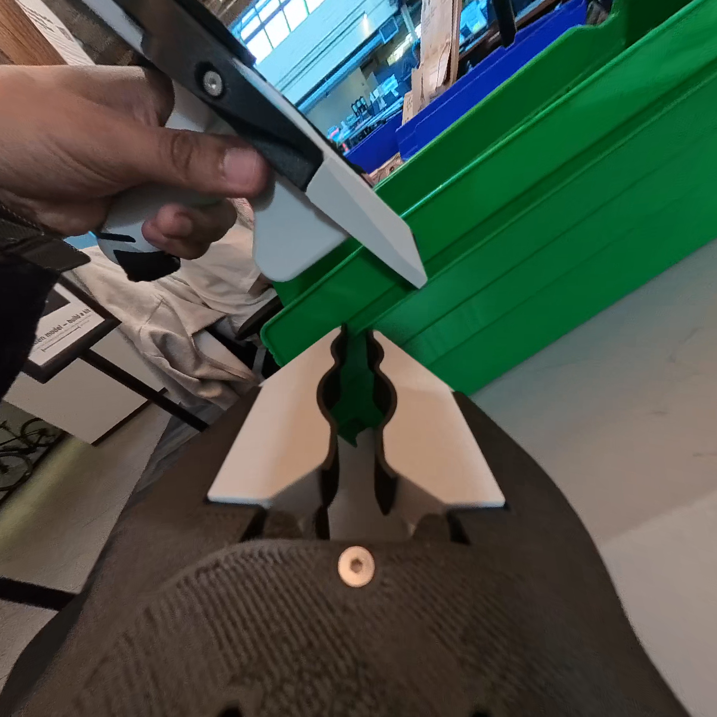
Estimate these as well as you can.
### depth of the surface at column 387, row 488
Tell me briefly.
Roughly 0.073 m from the viewpoint.

### How far away from the viewer does the surface at column 274, row 28 sit? Tell me briefly.
It's roughly 4.615 m from the lens.

### From this vantage point, how far off is the surface at column 407, row 555? Tell me briefly.
Its depth is about 0.051 m.

### What is the depth value of the surface at column 81, row 425? Tell me briefly.
I'd estimate 3.691 m.

### What's the camera depth reading for the surface at column 331, row 515? Tell me briefly.
Somewhere near 0.212 m.

### Range to the surface at column 111, row 141? Tell me briefly.
That's 0.105 m.

### Distance of the surface at column 100, row 480 from the lens? Tell me briefly.
That's 2.891 m.

### From the surface at column 274, row 28, how far is the surface at column 407, row 555? Tell me briefly.
It comes to 6.961 m.

